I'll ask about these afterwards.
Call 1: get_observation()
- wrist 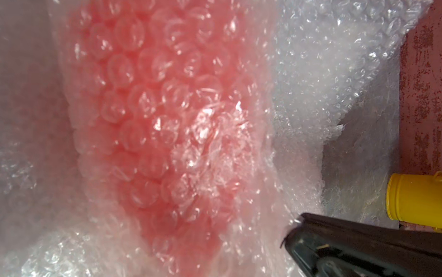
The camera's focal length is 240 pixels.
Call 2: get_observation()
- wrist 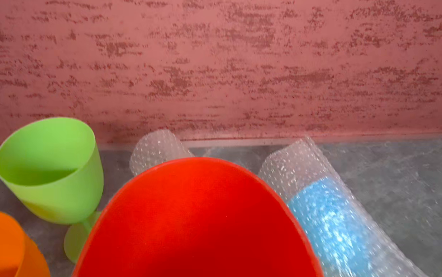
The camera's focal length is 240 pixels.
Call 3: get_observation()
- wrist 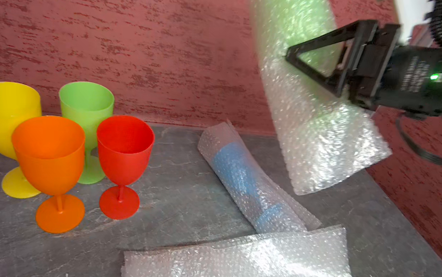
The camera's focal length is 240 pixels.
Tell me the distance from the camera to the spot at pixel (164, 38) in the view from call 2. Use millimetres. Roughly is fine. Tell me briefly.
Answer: That's 354 millimeters.
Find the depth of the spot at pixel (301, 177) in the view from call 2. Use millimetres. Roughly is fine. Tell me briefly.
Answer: Close to 328 millimeters.
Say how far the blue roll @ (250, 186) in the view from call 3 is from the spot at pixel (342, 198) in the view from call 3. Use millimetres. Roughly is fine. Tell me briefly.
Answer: About 350 millimeters.
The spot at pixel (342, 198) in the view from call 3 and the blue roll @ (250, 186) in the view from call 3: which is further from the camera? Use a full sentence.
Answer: That would be the spot at pixel (342, 198) in the view from call 3.
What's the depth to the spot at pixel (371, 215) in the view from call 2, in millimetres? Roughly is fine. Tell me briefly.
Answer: Roughly 405 millimeters.
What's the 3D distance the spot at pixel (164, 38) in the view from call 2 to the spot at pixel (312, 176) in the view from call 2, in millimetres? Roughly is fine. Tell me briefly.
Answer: They're about 272 millimeters apart.
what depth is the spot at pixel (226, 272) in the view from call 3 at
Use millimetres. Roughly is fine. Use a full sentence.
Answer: The spot at pixel (226, 272) in the view from call 3 sits about 395 millimeters away.
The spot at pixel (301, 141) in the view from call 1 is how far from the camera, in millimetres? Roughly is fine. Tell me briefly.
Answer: 240 millimeters.
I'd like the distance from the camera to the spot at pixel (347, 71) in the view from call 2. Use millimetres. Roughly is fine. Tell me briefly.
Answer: Estimated at 446 millimeters.
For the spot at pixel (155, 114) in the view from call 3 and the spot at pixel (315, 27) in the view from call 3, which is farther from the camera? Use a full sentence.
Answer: That would be the spot at pixel (155, 114) in the view from call 3.
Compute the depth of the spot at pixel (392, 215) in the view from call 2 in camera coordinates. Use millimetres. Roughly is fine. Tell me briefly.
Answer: Depth: 411 millimeters.
